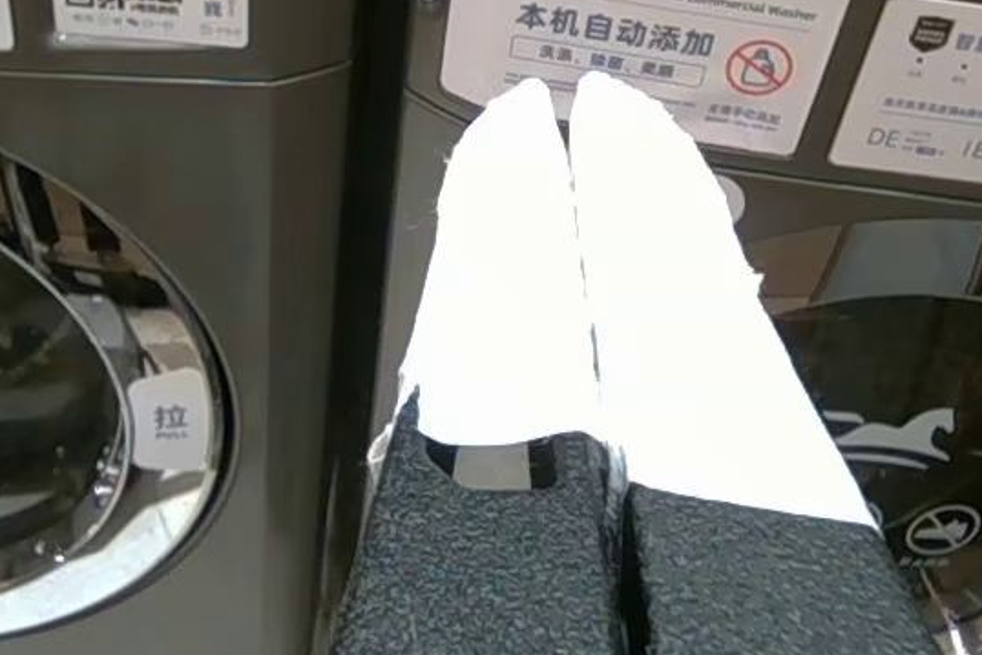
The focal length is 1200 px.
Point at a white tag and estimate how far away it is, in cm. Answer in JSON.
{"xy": [709, 31], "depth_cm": 58.4}
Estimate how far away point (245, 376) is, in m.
0.795
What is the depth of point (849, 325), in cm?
71.6
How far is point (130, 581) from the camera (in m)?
0.912
